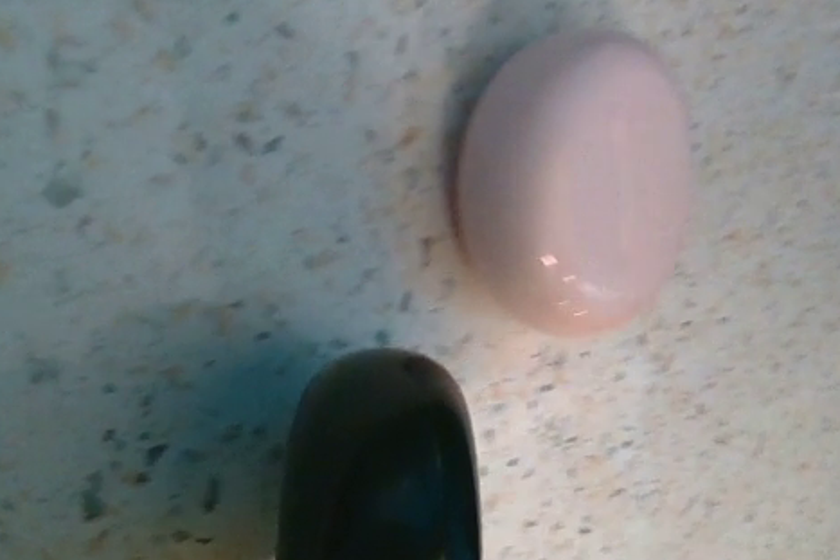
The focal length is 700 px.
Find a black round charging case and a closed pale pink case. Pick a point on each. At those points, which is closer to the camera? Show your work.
Black round charging case: at (376, 470), depth ≈ 6.6 cm
Closed pale pink case: at (571, 180), depth ≈ 10.1 cm
Compare the depths: 6.6 < 10.1
Closer: black round charging case
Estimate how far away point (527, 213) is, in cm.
10.0
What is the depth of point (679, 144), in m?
0.116
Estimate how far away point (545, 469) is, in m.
0.144
